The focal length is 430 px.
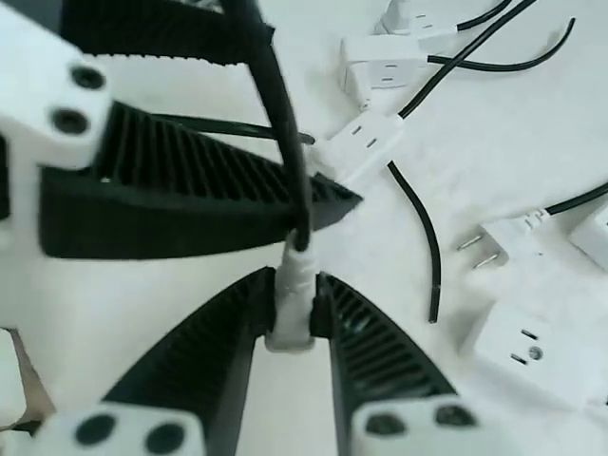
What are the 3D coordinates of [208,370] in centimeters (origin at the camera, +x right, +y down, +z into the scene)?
(-2.2, 3.0, 9.0)

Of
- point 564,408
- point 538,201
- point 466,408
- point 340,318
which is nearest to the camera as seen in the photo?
point 466,408

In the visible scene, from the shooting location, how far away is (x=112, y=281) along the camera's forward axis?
22.4cm

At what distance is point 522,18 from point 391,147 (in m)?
0.181

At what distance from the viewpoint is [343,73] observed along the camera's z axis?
277 mm

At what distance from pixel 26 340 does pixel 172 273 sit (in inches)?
2.96

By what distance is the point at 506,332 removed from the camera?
0.613 feet

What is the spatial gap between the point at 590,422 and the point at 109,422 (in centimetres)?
20.0

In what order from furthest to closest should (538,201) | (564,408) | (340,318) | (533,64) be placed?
(533,64)
(538,201)
(564,408)
(340,318)

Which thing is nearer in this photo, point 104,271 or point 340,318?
point 340,318

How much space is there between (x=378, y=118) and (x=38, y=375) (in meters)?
0.216

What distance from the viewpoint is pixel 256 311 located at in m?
0.114

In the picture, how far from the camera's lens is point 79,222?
0.245ft

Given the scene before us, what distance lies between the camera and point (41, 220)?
7.4cm

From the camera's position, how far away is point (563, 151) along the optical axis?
26.0cm

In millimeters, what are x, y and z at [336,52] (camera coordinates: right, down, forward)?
(16, -126, 308)

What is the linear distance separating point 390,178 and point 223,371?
18.4 centimetres

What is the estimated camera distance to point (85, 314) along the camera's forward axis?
0.708 ft

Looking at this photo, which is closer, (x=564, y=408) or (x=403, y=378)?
(x=403, y=378)

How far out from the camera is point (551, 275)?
220mm

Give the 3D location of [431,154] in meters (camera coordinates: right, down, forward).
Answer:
(0.072, -0.045, 0.261)

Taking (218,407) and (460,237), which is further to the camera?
(460,237)
